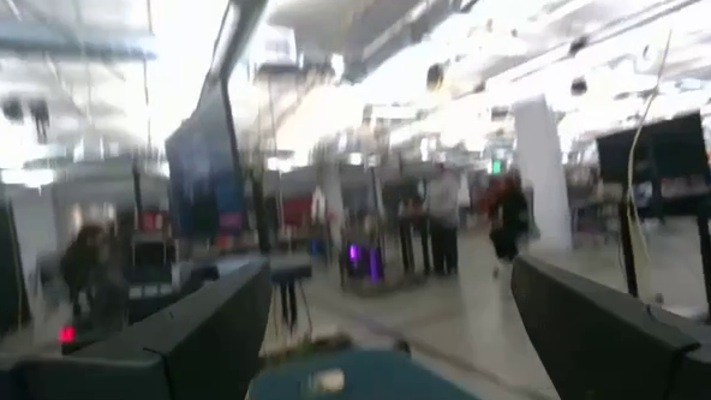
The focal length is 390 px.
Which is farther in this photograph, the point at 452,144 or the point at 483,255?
the point at 483,255

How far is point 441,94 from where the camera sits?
5.08 metres

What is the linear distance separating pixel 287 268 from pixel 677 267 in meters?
4.35

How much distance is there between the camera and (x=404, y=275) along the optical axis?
519.8 cm

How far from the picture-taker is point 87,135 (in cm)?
406.2

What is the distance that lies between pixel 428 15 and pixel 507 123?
2.21 metres

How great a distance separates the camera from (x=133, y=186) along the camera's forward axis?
419.0cm

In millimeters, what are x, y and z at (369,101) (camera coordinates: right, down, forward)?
(180, -1282, 5108)

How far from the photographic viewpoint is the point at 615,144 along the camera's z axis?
3082mm

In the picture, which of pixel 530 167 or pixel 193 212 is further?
pixel 530 167

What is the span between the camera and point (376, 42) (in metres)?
3.87

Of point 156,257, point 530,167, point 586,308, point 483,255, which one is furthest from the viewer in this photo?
point 483,255

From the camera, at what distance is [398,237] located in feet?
17.01

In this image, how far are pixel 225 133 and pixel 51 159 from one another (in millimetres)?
4036

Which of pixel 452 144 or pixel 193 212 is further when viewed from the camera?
pixel 452 144

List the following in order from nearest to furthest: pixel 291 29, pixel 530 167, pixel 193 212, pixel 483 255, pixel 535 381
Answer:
1. pixel 193 212
2. pixel 535 381
3. pixel 291 29
4. pixel 530 167
5. pixel 483 255

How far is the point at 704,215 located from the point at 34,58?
5439 millimetres

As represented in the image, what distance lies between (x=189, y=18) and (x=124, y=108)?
4.346ft

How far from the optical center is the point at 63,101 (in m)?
3.92

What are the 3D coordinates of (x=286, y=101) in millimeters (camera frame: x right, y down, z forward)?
(-866, -1234, 4916)

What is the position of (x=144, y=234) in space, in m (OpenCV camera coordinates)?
(-0.317, 0.053, 0.585)

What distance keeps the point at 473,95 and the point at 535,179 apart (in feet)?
4.37

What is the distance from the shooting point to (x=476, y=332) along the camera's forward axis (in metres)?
3.15
